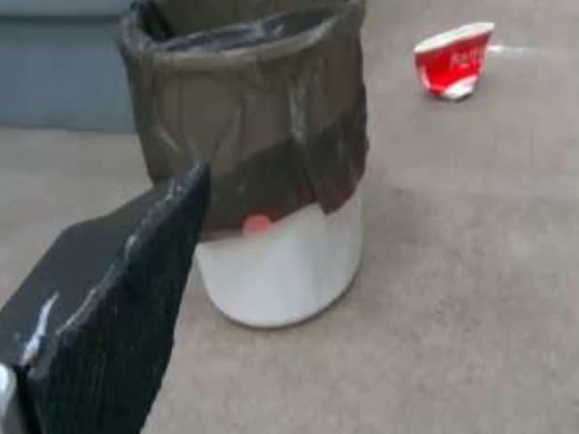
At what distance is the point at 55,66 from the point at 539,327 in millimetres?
854

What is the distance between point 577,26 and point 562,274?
2.151 feet

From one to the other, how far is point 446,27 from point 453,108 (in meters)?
0.325

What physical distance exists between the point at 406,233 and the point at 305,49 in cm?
27.9

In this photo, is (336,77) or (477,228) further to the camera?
(477,228)

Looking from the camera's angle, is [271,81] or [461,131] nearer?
[271,81]

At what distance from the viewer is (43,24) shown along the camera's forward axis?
98.7cm

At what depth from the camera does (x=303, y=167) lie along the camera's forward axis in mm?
515

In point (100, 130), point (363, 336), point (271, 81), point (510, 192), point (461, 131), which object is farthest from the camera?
point (100, 130)

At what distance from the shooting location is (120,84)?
0.983 metres

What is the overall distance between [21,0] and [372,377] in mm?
773

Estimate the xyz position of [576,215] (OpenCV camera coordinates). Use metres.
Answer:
(0.356, -0.001, 0.651)

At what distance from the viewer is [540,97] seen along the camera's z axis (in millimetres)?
885

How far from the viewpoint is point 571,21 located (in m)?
1.088

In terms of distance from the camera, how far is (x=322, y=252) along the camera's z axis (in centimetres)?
56.0

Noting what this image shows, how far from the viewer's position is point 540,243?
0.626 meters

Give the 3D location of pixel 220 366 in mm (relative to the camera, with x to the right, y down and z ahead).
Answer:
(-66, 112, 582)

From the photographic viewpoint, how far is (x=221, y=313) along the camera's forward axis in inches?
25.04

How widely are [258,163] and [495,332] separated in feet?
0.875

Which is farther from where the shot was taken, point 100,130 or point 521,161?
point 100,130

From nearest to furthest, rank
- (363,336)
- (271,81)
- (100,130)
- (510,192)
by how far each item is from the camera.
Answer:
(271,81) < (363,336) < (510,192) < (100,130)

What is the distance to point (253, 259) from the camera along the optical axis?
54.8 cm

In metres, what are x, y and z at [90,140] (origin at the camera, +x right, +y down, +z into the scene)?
(-0.339, -0.101, 1.029)
